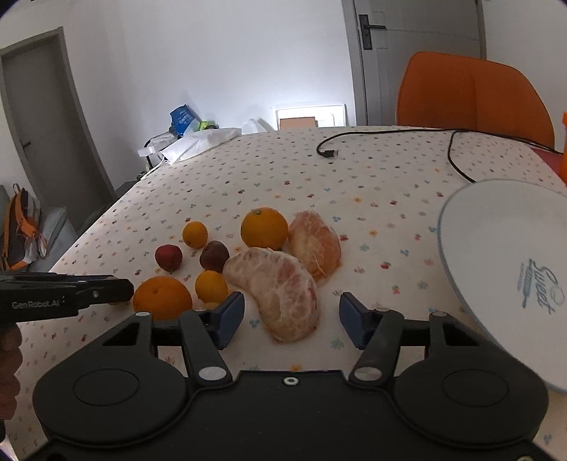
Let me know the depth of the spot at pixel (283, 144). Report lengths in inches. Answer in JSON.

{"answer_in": 17.2}

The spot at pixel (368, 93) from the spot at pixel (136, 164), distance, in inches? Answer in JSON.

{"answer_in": 84.4}

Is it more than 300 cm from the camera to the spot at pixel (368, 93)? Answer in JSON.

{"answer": false}

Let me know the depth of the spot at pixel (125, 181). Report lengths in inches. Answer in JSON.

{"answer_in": 93.3}

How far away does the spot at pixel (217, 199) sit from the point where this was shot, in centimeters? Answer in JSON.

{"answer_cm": 30.9}

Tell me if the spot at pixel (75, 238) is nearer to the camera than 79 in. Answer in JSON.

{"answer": true}

